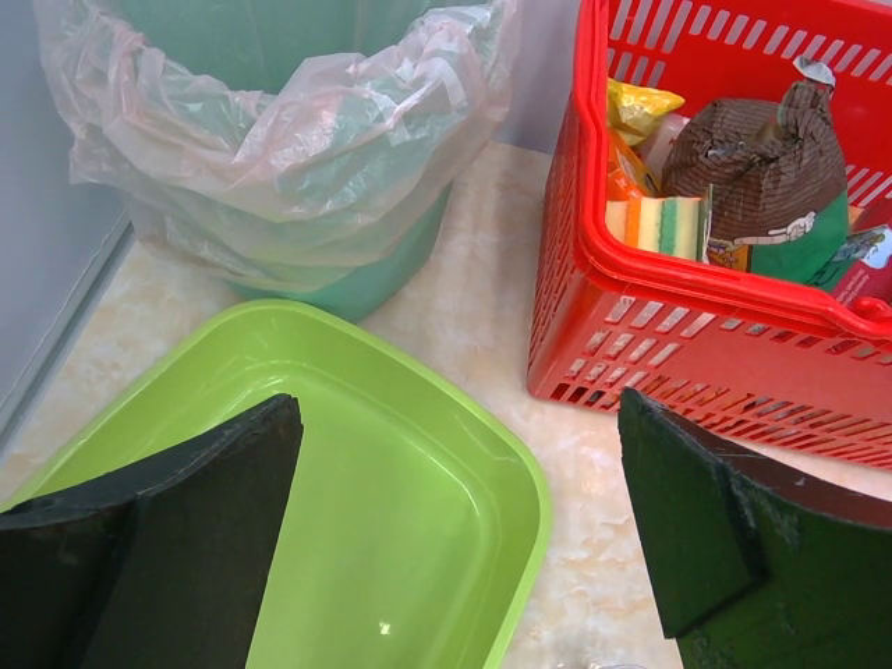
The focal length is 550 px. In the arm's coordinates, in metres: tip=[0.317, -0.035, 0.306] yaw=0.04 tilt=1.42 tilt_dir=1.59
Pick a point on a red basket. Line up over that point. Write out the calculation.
Red basket: pixel (760, 358)
Going straight down, the gripper lands at: (391, 563)
Gap right in the image ≈ 0.206 m
Gap up in the image ≈ 0.099 m
Image right, in the arm's axes = (cos(yaw), sin(yaw)) = (cos(0.04), sin(0.04)) = (0.999, 0.040)
Image up, in the arm's axes = (-sin(yaw), cos(yaw)) = (-0.040, 0.999)
Move = gap right · image right + gap up · image up = 0.206 · (0.999, 0.040) + 0.099 · (-0.040, 0.999) = (0.202, 0.107) m
New position = tip + move = (0.317, -0.035) + (0.202, 0.107) = (0.519, 0.072) m
Length of the move = √(0.202² + 0.107²) = 0.229 m
Lined up before the move (within 0.02 m)? 0.229 ≥ 0.02, so no
